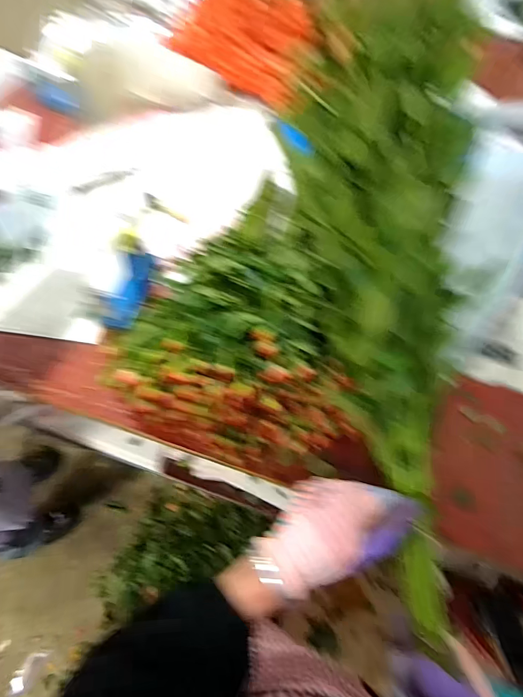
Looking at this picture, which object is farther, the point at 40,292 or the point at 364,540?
the point at 40,292

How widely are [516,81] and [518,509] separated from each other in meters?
1.257

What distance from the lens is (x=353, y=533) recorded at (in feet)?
0.980

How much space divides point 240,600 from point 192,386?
28.9cm

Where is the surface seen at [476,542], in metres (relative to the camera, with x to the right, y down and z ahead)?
(0.374, 0.338, 0.637)

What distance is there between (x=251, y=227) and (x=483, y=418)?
0.566 meters

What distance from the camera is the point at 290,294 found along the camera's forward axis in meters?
0.655

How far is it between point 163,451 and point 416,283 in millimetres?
795

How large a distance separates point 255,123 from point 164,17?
2.221ft

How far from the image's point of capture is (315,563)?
297 mm

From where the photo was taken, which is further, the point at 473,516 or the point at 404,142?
the point at 473,516

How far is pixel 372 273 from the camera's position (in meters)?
0.341

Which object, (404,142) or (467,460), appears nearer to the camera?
(404,142)

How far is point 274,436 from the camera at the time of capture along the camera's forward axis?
61.4cm

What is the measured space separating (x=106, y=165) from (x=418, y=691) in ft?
3.731

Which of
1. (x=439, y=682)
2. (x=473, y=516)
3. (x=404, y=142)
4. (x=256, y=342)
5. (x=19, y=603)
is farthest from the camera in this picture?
(x=19, y=603)

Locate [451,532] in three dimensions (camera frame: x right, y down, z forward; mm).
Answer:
(348, 339, 673)

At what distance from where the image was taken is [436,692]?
0.906 ft

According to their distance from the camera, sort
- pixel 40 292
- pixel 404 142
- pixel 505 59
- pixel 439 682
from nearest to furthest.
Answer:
pixel 439 682
pixel 404 142
pixel 40 292
pixel 505 59

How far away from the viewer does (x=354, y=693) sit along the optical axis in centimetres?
32.6

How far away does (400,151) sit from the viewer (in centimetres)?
35.9

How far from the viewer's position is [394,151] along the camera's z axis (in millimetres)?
362

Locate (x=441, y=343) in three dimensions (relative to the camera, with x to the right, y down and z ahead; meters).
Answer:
(0.157, -0.002, 0.334)
